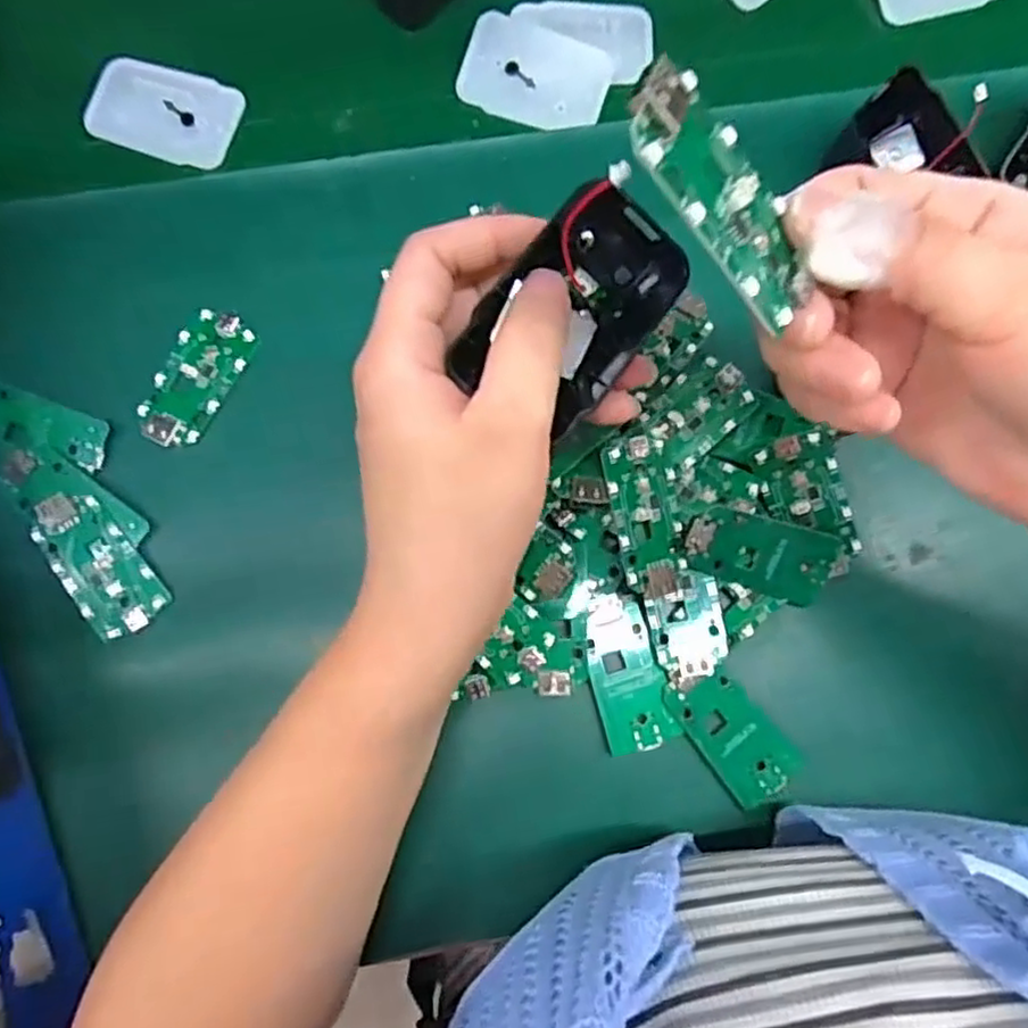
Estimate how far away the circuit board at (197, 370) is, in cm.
33.6
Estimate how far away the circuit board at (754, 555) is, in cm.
31.9
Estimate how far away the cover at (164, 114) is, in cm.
36.4
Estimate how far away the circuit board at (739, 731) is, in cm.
31.5
